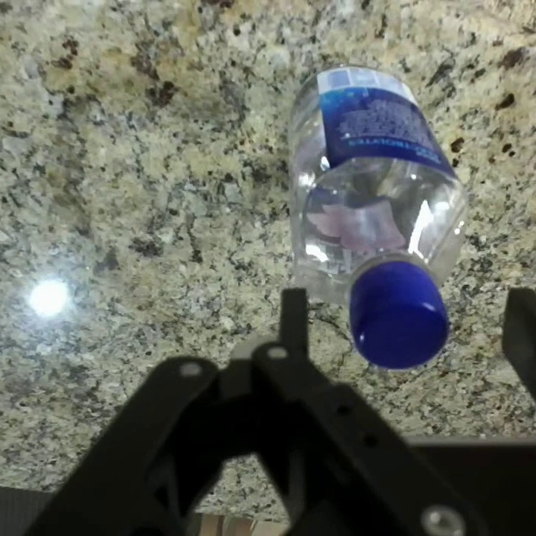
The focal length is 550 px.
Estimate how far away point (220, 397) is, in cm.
11.5
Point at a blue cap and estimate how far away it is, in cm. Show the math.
Location: (398, 316)
Endpoints: (380, 264), (412, 367)
Span in the image = sqrt((412 - 380)^2 + (367 - 264)^2) = 108 px
Actual span: about 3.4 cm
Distance = focal length * actual span / span in the image = 550 * 3.4 / 108 = 17.3 cm
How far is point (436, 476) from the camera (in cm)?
7.7
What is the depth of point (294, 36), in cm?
28.4
